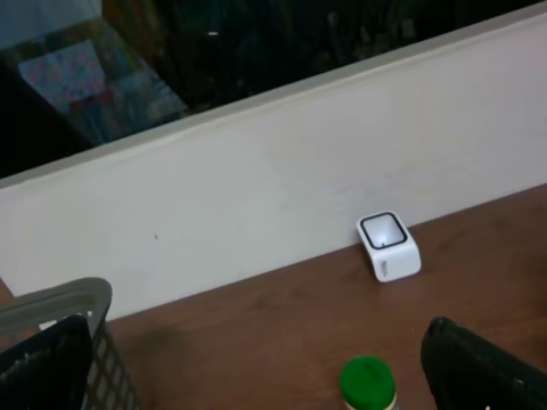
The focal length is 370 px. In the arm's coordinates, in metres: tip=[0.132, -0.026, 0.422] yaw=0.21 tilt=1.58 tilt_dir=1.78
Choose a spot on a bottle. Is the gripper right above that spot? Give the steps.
Bottle: pixel (366, 377)
Going straight down, the gripper lands: below the image
Error right in the image: about 0.048 m
Error up in the image: about 0.246 m
Image right, in the arm's axes = (cos(yaw), sin(yaw)) = (cos(0.21), sin(0.21)) = (0.978, 0.208)
Image up, in the arm's axes = (-sin(yaw), cos(yaw)) = (-0.208, 0.978)
Move = error right * image right + error up * image up = 0.048 * (0.978, 0.208) + 0.246 * (-0.208, 0.978) = (-0.004, 0.251) m
Target = tip + move = (0.132, -0.026) + (-0.004, 0.251) = (0.128, 0.225) m
Distance to move = sqrt((-0.004)^2 + 0.251^2) = 0.251 m
Lined up (within 0.02 m)? 0.251 >= 0.02, so no
